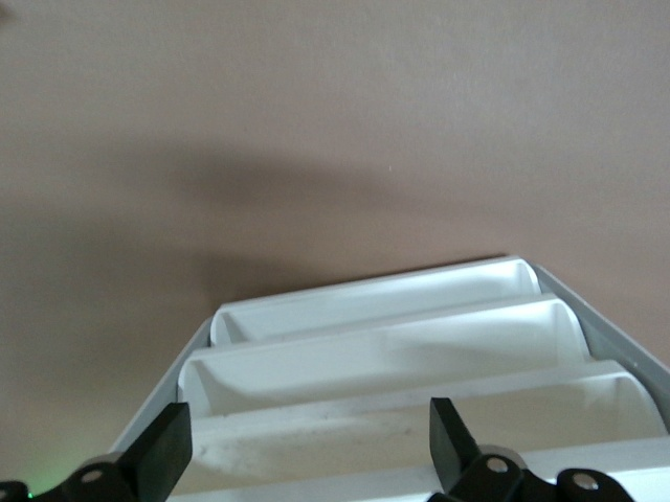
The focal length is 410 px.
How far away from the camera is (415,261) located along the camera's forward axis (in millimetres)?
333

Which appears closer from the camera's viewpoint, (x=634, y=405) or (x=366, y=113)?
(x=634, y=405)

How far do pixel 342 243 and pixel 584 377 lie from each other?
0.629ft

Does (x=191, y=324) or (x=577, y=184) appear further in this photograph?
(x=191, y=324)

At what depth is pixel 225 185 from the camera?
31.5 centimetres

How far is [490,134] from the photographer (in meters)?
0.297

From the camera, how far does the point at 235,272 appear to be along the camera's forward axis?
34.0cm

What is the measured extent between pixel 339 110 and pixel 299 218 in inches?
3.42

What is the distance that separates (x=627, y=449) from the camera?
159 millimetres

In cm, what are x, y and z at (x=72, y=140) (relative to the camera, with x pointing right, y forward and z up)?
(-20.2, 30.6, 8.8)

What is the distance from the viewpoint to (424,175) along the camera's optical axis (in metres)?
0.308

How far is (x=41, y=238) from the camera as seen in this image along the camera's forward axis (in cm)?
33.5

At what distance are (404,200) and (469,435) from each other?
0.715 ft

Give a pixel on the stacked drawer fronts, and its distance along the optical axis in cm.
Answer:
(399, 366), 26.0 cm

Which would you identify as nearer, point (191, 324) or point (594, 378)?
point (594, 378)

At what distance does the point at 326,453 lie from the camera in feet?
0.690

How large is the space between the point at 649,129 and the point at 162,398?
0.384m

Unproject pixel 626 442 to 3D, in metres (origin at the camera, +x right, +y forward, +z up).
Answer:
(0.116, 0.162, -0.075)
